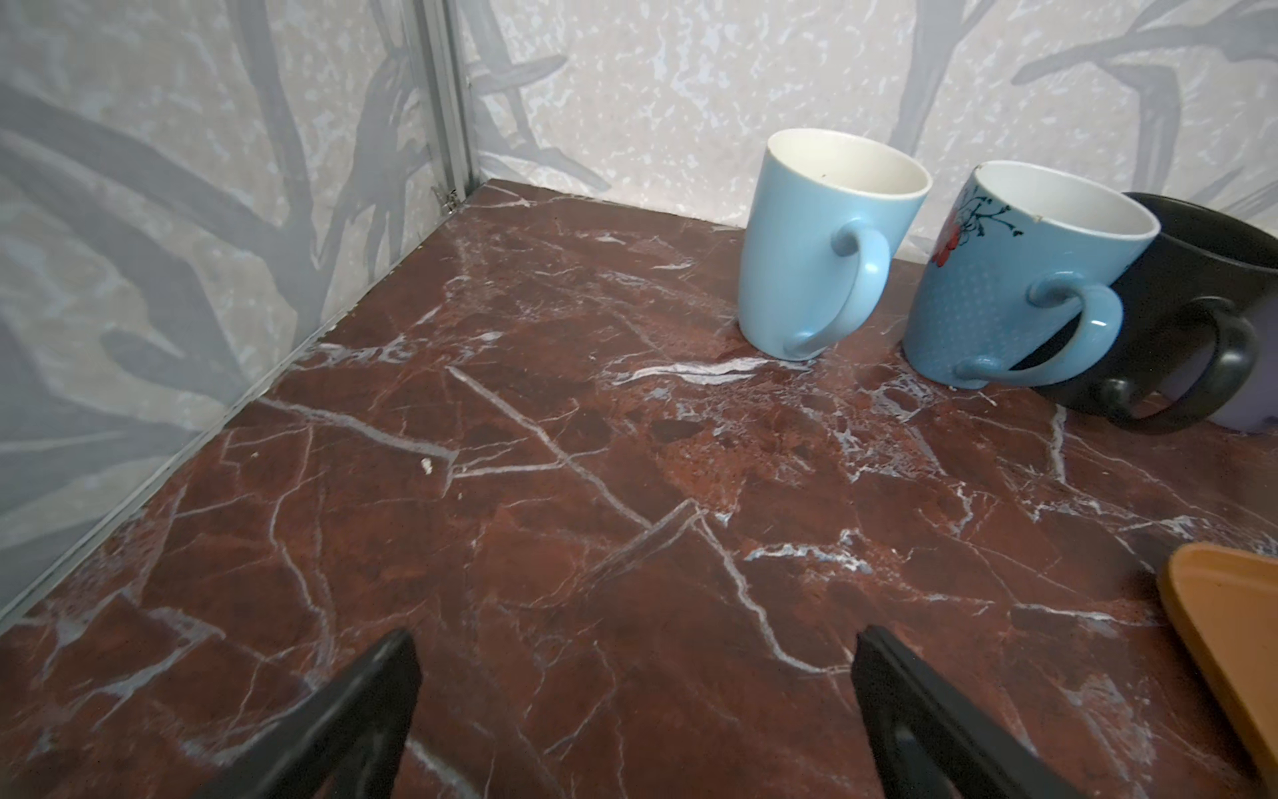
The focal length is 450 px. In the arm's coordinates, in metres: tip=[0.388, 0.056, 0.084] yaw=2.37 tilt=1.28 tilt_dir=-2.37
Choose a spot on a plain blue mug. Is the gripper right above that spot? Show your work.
Plain blue mug: pixel (841, 190)
Spot straight below the gripper: (612, 744)
Gap right in the image: about 0.091 m
Gap up in the image: about 0.171 m
Image right, in the arm's axes = (cos(yaw), sin(yaw)) = (cos(2.37), sin(2.37)) = (-0.717, 0.697)
Image up, in the arm's axes = (-sin(yaw), cos(yaw)) = (-0.697, -0.717)
Move = gap right * image right + gap up * image up = 0.091 * (-0.717, 0.697) + 0.171 * (-0.697, -0.717) = (-0.184, -0.059) m
Target = tip + move = (0.388, 0.056) + (-0.184, -0.059) = (0.204, -0.003) m
Length of the move = sqrt((-0.184)^2 + (-0.059)^2) = 0.193 m
Lined up (within 0.02 m)? 0.193 >= 0.02, so no
